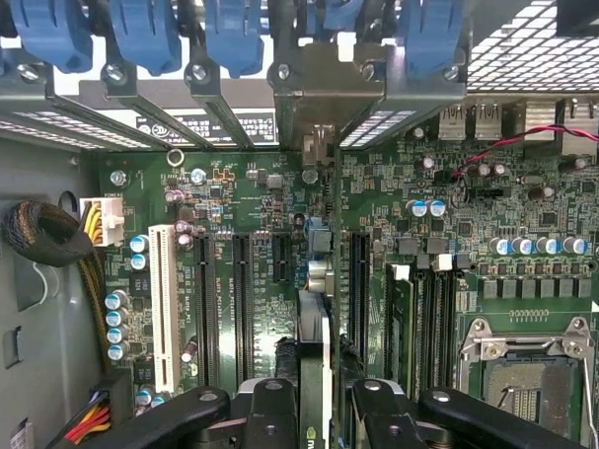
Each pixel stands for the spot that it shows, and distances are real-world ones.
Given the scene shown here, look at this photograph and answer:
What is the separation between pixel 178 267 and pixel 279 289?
0.06 m

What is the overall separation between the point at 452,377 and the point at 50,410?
7.88 inches

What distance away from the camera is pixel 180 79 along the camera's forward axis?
0.10 meters

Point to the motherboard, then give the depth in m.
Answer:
(274,217), 0.205 m

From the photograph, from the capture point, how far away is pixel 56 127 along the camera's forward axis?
130 millimetres

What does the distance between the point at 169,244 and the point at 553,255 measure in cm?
20.5

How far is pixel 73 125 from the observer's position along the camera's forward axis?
0.419 ft

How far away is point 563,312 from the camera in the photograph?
0.702 ft

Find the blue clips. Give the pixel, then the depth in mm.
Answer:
(234, 30), 80 mm

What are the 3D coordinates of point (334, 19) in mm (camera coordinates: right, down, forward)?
(8, -46, 87)

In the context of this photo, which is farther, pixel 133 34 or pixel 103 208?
pixel 103 208

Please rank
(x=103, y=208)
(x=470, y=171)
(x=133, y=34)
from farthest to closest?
(x=470, y=171), (x=103, y=208), (x=133, y=34)

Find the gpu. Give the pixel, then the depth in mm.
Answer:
(313,387), 125 mm

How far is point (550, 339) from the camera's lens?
0.21 meters

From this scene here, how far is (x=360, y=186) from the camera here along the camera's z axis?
206 millimetres

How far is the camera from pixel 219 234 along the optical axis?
20.5cm

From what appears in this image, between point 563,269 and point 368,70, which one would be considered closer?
point 368,70

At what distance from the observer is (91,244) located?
16.6cm

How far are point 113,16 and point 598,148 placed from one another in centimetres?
23.7

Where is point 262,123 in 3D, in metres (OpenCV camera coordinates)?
(-0.019, -0.052, 0.201)
